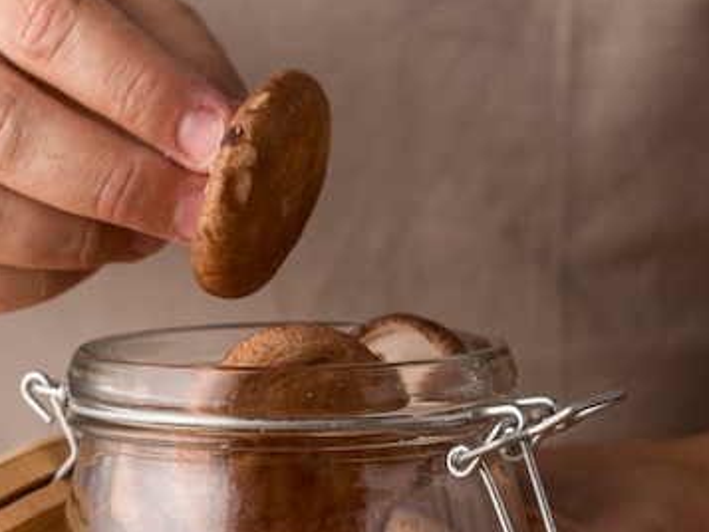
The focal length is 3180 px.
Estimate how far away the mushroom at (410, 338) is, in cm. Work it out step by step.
Opposite edges: (358, 341), (457, 335)
Actual size ≈ 2.2 cm
Apparent size = √((457 − 358)² + (341 − 335)²) = 99 px
Distance from the camera = focal length × actual size / apparent size = 3180 × 2.2 / 99 = 70.7 cm
